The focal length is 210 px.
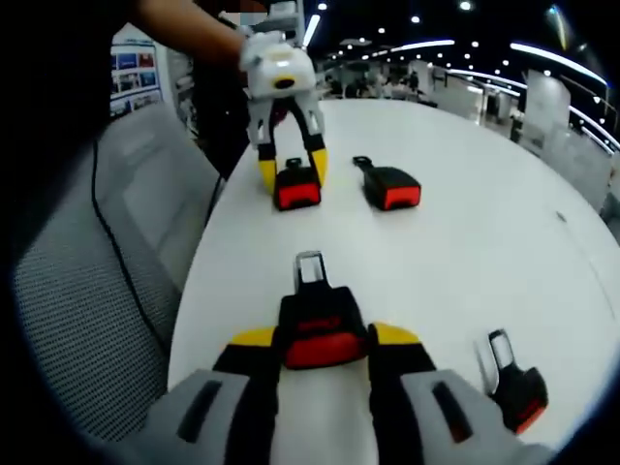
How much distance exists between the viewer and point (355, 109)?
0.83 m

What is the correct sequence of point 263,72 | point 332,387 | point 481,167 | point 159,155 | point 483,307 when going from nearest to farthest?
1. point 332,387
2. point 483,307
3. point 263,72
4. point 159,155
5. point 481,167

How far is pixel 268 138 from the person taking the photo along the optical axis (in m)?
0.23

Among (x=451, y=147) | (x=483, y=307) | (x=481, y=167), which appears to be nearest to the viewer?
(x=483, y=307)

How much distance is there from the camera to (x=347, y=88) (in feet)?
14.19

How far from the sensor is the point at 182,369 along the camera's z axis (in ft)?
0.34

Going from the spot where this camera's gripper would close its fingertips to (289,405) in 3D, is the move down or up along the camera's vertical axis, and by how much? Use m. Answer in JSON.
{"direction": "down", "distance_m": 0.041}

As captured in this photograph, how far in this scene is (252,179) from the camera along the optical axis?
317 mm

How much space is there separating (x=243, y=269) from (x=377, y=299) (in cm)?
11.8

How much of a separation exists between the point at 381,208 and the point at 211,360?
0.733 ft

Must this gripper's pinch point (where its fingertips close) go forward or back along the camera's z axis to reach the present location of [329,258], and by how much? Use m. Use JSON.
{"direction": "forward", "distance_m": 0.053}

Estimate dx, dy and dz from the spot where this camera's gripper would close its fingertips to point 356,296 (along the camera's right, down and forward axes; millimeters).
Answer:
(26, -16, 22)

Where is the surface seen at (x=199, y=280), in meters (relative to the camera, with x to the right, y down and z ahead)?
(-0.113, 0.042, 0.170)

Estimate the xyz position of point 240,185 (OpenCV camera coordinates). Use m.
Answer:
(-0.122, -0.082, 0.305)

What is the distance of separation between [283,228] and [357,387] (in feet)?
0.55

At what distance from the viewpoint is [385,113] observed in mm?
731

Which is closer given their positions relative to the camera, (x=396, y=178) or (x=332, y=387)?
(x=332, y=387)

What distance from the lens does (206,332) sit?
130mm

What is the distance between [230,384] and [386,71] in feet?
20.18

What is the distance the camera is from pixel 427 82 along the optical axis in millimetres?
3668

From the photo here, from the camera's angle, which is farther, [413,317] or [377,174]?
[377,174]

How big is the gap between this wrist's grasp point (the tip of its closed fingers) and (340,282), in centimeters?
4.4

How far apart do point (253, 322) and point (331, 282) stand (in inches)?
2.71

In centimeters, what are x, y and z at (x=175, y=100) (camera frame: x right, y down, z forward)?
(-156.4, -151.1, 146.6)

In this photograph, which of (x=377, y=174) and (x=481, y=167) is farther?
(x=481, y=167)

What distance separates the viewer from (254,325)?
0.14 meters

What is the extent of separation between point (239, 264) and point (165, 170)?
0.18 meters
